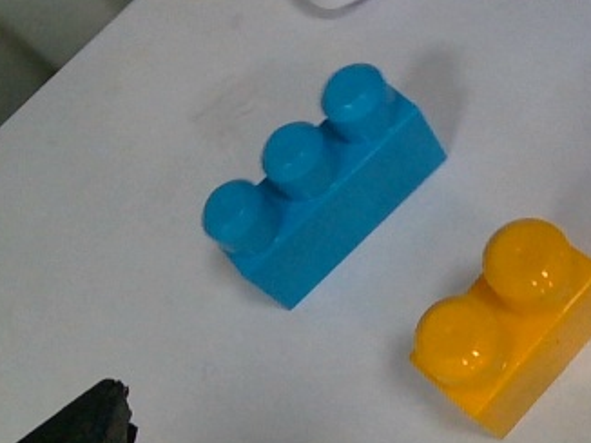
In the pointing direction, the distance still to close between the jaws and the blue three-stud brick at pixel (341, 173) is 19.5 cm.
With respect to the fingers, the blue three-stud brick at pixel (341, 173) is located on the left.
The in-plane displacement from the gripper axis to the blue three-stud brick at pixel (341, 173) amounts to 1.4 cm left and 4.4 cm down.
